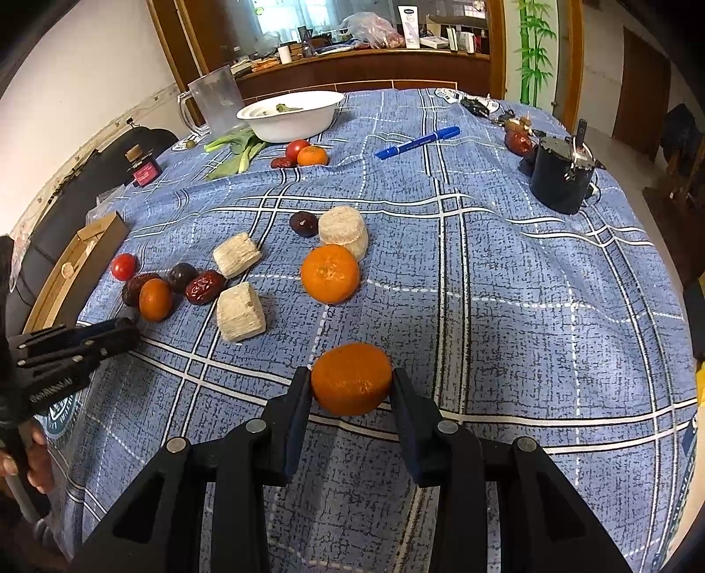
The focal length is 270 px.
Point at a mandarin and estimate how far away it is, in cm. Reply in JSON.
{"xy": [351, 377], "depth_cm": 10.2}
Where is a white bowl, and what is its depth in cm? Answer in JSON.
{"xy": [282, 126], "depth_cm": 28.2}
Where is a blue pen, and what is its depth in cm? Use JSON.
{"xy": [449, 132], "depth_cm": 26.9}
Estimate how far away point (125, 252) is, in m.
0.26
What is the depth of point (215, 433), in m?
0.13
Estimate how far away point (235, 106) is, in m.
0.35
